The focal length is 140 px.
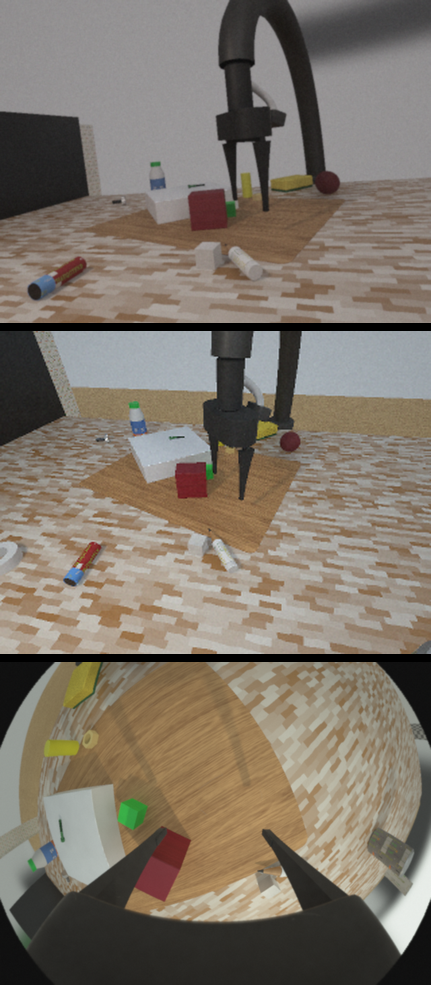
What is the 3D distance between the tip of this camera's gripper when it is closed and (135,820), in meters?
0.096

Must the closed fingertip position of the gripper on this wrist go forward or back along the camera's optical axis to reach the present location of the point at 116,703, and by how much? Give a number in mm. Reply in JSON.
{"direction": "back", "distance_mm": 22}

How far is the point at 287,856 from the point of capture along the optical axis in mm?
87

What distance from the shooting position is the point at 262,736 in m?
0.139

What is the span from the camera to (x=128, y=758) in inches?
5.88

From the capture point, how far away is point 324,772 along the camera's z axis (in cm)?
14.9

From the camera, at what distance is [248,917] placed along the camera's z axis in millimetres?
254

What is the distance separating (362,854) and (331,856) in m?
0.126

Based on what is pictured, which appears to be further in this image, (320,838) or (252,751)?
(320,838)

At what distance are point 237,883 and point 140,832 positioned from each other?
0.171 meters

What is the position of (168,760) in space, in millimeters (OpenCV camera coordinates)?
(-57, -76, 152)

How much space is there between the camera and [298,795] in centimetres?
16.3

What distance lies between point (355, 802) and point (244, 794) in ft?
0.692

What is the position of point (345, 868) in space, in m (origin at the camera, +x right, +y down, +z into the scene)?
(0.292, 0.100, 0.211)

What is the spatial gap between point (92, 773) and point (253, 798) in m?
0.245

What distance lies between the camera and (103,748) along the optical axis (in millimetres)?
142

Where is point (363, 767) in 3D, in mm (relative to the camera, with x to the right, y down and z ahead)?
(264, -100, 137)

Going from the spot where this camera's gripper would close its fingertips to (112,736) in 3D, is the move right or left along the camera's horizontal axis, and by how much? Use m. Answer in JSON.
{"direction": "left", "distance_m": 0.144}

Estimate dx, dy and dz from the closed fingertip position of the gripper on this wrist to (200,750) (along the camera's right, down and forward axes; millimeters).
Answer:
(-16, -92, 9)

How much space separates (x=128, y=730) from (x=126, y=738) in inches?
0.46

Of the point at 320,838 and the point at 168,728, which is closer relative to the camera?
the point at 168,728

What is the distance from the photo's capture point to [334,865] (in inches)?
8.11

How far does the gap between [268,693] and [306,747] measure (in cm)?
8.7

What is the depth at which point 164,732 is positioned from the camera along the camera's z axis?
13.9cm
